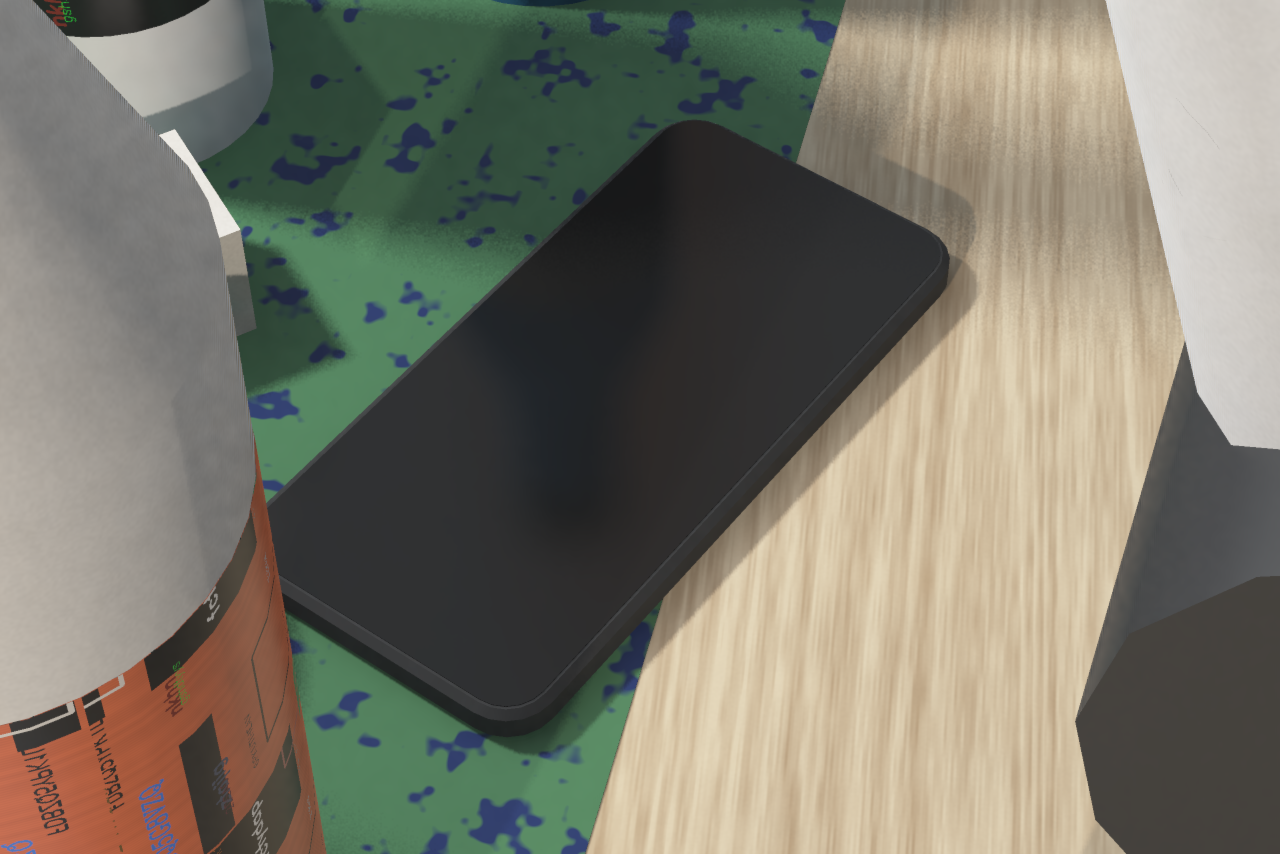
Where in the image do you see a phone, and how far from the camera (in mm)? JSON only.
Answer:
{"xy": [597, 423], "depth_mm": 556}

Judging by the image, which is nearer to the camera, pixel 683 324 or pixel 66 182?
pixel 66 182

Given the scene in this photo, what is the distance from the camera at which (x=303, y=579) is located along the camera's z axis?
53.2cm

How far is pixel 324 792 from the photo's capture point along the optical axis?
51.2 cm

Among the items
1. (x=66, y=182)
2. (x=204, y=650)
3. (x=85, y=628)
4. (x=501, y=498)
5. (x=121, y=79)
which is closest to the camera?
(x=66, y=182)

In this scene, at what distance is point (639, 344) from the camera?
56.9 centimetres

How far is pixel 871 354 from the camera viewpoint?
0.568 metres

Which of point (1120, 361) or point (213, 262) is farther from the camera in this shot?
point (1120, 361)

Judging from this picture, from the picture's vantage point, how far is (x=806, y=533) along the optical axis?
549 millimetres

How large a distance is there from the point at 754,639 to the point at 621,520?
0.033 m

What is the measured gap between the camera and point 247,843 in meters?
0.391

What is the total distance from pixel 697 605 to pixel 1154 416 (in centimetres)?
10.1

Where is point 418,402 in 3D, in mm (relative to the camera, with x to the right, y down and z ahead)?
(-43, -5, 559)

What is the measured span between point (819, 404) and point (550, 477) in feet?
0.180

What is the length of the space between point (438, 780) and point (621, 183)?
14.4 cm

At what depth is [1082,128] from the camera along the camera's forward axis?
61.9 cm

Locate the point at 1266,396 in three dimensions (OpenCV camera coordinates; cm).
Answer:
(6.0, -0.3, 28.0)

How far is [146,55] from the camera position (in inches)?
23.11
